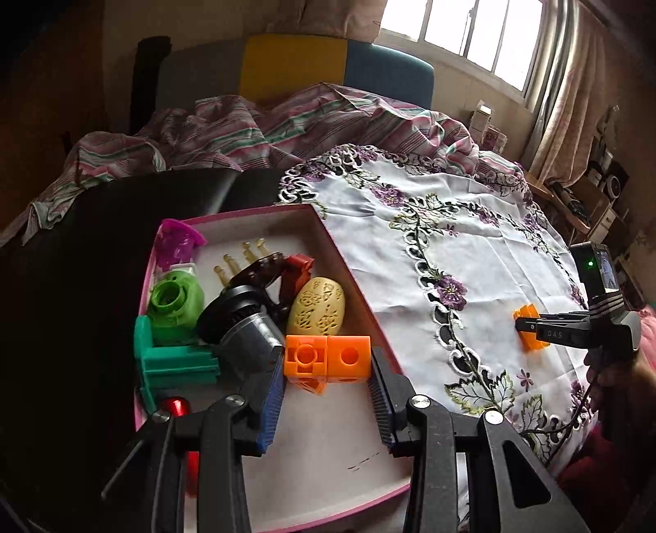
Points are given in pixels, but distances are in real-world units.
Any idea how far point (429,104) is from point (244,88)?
0.718 metres

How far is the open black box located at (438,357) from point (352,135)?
open black box not visible

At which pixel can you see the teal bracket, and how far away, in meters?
(172,361), 0.139 metres

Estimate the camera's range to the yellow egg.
0.195 metres

